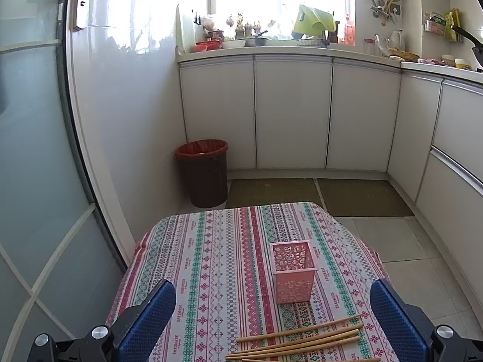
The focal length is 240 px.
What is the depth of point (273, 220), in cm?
65.7
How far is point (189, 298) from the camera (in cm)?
45.2
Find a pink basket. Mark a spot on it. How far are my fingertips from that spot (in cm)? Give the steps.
Where the fingertips would meet: pixel (273, 278), depth ≈ 13.1 cm
Pink basket: pixel (292, 259), depth ≈ 46.0 cm
Ahead = object depth − fingertip depth = 46.0 − 13.1 = 32.9 cm
Right of the fingertips ≈ 3.6 cm
Down from the fingertips ≈ 5.0 cm
Distance = √(ahead² + right² + down²) = √(32.9² + 3.6² + 5.0²) = 33.5 cm
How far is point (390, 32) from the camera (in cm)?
123.3
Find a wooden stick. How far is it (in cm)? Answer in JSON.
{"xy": [314, 327], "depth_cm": 39.7}
